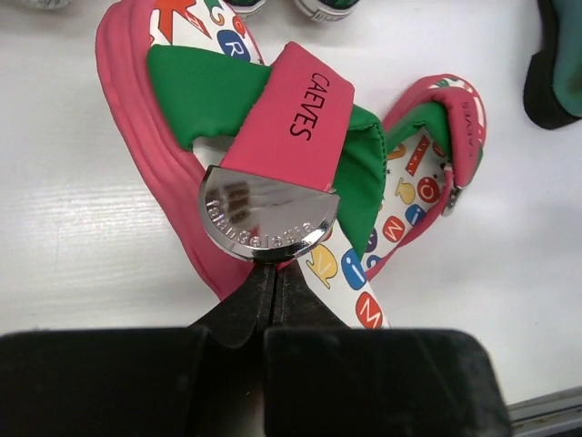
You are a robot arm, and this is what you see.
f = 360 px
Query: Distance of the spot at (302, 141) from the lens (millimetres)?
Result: ~155 mm.
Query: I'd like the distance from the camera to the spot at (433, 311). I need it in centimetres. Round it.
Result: ~38 cm.
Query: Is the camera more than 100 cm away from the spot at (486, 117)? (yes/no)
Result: No.
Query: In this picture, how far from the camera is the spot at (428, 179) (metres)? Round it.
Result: ~0.35 m.
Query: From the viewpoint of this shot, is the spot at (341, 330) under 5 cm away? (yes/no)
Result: Yes.
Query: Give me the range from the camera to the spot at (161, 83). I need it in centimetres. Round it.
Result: ~16 cm.
